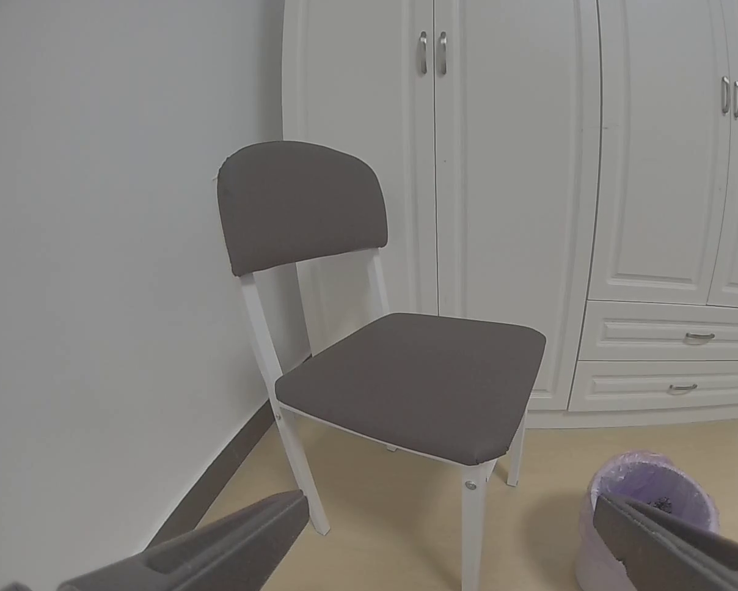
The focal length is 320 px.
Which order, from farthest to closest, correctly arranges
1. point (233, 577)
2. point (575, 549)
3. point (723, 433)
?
point (723, 433) → point (575, 549) → point (233, 577)

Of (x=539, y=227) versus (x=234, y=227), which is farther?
(x=539, y=227)

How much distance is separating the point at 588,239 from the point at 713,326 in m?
0.51

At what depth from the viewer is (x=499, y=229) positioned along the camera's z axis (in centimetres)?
72.4

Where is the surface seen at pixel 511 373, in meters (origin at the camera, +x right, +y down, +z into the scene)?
(0.204, 0.112, 0.419)

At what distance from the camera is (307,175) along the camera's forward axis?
556mm

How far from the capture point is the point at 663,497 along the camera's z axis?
1.146 feet

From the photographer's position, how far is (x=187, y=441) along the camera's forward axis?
73.4 centimetres

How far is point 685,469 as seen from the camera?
51.1 centimetres

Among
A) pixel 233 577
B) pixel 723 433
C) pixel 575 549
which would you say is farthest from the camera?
pixel 723 433

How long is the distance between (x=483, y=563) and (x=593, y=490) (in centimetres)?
29.6

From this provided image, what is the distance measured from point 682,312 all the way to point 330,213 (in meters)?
0.95

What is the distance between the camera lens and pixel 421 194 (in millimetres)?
761

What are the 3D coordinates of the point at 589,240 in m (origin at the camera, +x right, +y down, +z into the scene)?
(0.530, -0.154, 0.658)

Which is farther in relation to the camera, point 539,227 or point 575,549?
point 539,227

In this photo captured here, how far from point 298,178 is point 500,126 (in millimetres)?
472

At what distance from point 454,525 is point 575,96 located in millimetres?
1052

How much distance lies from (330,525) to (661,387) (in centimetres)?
104.2

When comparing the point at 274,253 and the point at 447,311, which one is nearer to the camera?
the point at 274,253

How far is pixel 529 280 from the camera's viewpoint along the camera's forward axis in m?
0.73

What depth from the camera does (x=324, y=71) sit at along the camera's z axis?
74.6 cm

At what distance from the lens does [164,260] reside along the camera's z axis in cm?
72.8

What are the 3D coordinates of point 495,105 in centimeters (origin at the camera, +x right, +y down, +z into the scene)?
(26.7, -45.4, 65.0)
